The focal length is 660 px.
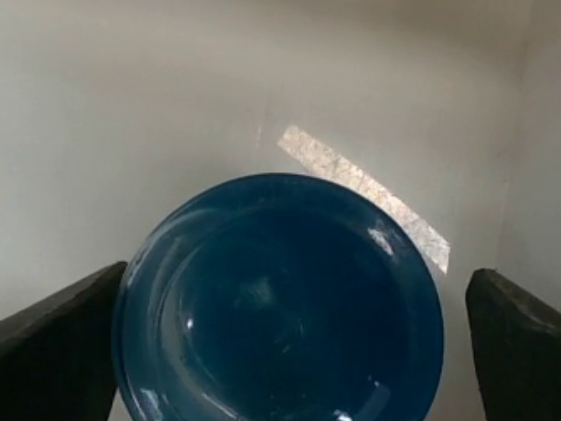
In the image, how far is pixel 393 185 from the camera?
19.6cm

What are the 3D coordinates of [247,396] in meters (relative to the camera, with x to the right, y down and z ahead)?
(-0.006, 0.036, 0.127)

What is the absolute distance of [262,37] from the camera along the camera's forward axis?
19.8 cm

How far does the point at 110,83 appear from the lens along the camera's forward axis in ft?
0.65

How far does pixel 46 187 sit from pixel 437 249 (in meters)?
0.12

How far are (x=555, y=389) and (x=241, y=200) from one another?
0.07 meters

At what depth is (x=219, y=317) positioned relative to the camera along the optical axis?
128mm

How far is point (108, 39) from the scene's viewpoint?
199 mm

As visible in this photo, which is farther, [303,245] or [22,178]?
[22,178]

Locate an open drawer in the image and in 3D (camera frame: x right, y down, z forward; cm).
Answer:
(44, 99), at (-6.9, -3.3, 19.9)

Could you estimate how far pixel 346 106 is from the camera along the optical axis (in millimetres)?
197

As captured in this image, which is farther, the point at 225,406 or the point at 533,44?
the point at 533,44

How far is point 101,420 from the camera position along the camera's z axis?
13.3 cm

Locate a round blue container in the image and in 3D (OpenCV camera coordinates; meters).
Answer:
(279, 334), at (0.000, 0.024, 0.128)

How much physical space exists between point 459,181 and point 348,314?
0.08 m

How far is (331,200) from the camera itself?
0.430 feet

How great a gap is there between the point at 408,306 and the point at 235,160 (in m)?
0.09

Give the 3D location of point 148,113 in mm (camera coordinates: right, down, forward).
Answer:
(-39, -29, 199)
